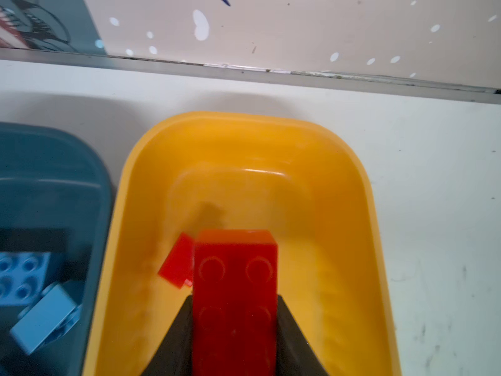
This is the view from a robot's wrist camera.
Image-frame vertical shift to point the jaws at the yellow tub at pixel (217, 170) ... up
the dark teal container at pixel (23, 191) left-right relation to gripper ... left
the yellow tub at pixel (217, 170) horizontal side vs hand ... left
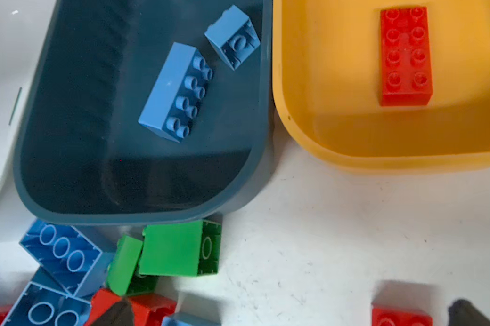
Image-frame vertical shift to point the jaws at the small blue brick at pixel (178, 91) ... up
the small blue brick at pixel (178, 91) left-right relation to gripper ... left
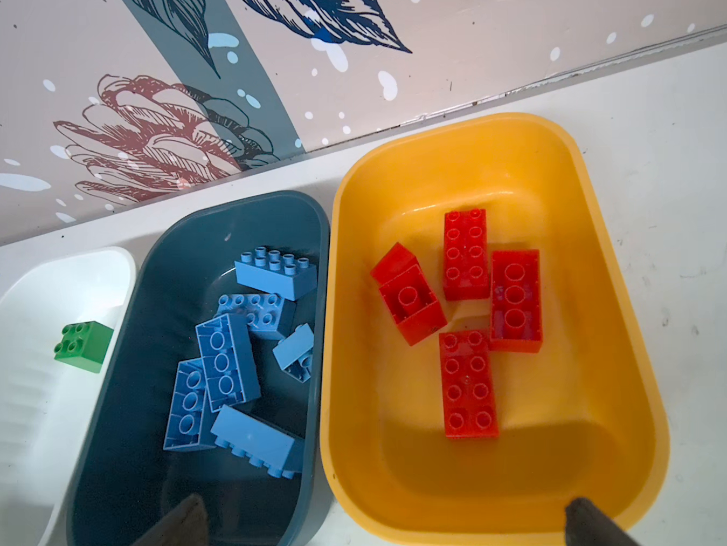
the yellow plastic tub at pixel (425, 488) left-right relation to gripper ... right
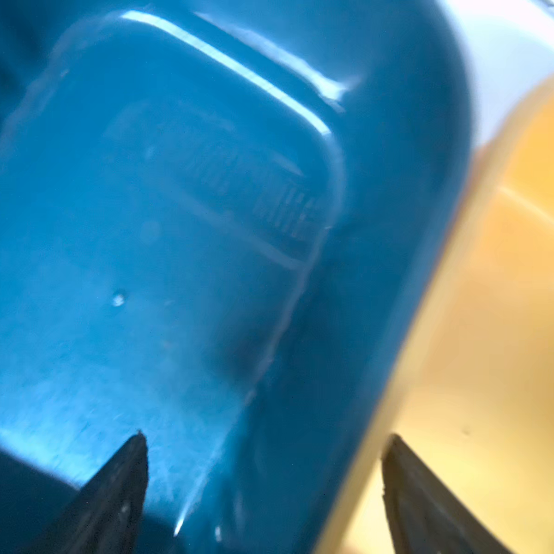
the dark blue tub at pixel (139, 201) left-right relation to gripper ... left
